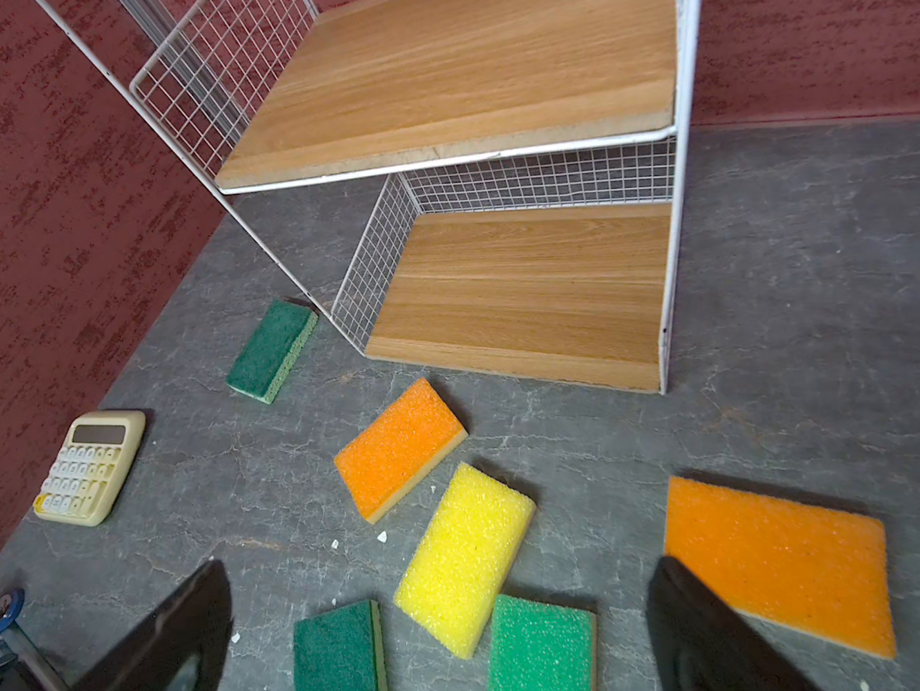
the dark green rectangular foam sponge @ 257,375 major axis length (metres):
0.12
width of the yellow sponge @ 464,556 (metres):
0.07
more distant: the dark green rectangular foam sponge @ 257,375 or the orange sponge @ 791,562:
dark green rectangular foam sponge
